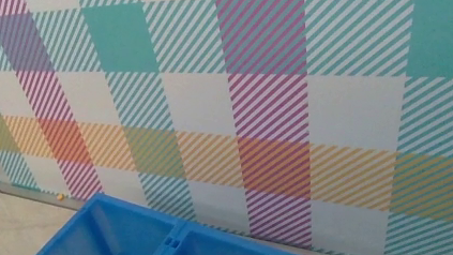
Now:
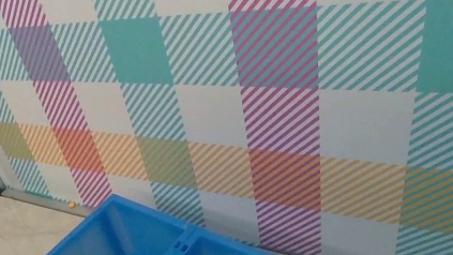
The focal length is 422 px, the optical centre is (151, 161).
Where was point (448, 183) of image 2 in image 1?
[438, 169]
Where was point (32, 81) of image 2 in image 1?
[15, 72]
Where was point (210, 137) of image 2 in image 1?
[198, 126]
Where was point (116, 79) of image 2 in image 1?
[100, 68]
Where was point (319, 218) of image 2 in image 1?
[309, 206]
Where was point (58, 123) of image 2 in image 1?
[43, 114]
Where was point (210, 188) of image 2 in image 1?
[199, 177]
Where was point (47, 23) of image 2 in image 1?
[28, 10]
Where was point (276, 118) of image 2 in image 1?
[265, 105]
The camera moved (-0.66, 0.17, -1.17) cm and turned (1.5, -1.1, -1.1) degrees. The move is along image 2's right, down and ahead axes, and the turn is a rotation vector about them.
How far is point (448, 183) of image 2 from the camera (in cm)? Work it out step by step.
Same point in image 1: (438, 169)
Lens distortion: small
Without the rotation = (438, 169) rotated by (-1.5, 1.1, 1.1) degrees = (450, 186)
Disparity in y = 186 - 183 = 3 px, too small to triangulate
Depth by eye: about 43.1 cm
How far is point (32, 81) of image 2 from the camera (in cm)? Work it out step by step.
Same point in image 1: (15, 72)
Lens distortion: small
Without the rotation = (15, 72) rotated by (-1.5, 1.1, 1.1) degrees = (26, 81)
Disparity in x = 26 - 32 = -6 px, too small to triangulate
Depth by eye: about 67.0 cm
